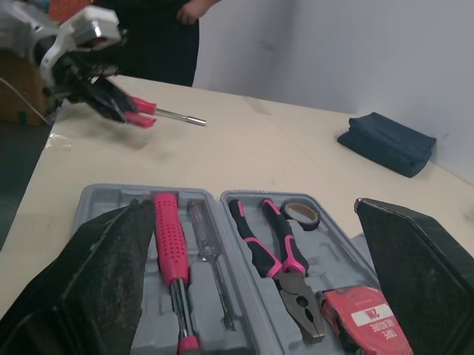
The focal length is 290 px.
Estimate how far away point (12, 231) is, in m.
0.226
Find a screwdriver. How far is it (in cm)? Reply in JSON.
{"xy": [170, 238], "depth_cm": 23.5}
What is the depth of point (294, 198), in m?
0.347
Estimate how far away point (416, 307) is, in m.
0.068
